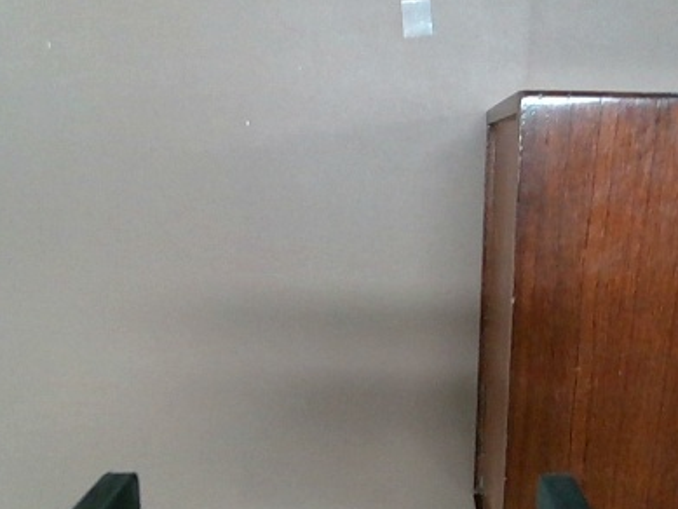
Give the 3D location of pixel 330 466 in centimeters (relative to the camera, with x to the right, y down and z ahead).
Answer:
(-0.7, 19.1, 61.3)

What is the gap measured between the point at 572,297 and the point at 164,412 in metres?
0.406

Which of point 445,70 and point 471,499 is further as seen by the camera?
point 471,499

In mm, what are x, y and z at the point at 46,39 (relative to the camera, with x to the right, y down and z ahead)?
(-248, -183, 584)

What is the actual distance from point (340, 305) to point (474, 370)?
12.9 cm

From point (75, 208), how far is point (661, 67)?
509mm

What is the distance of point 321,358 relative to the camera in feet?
1.964

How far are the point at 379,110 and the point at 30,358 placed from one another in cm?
38.7

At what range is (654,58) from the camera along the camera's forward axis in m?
0.528

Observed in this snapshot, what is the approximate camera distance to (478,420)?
0.576 m

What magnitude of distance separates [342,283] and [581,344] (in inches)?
10.21

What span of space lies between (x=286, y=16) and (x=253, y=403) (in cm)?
33.6

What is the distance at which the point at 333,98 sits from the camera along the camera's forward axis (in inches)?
22.18

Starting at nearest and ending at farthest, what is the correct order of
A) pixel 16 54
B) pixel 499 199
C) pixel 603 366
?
pixel 603 366 → pixel 499 199 → pixel 16 54

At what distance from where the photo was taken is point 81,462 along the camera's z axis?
0.642m

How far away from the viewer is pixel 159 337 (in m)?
0.614

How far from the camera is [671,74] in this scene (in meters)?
0.529

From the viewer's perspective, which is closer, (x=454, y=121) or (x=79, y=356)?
(x=454, y=121)

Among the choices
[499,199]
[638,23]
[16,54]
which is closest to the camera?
[499,199]

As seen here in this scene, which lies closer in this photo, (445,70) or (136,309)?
(445,70)

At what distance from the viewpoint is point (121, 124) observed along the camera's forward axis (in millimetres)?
588

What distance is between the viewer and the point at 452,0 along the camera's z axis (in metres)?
0.540

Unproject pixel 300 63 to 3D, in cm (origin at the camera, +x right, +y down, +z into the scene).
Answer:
(-3.1, -15.9, 56.2)
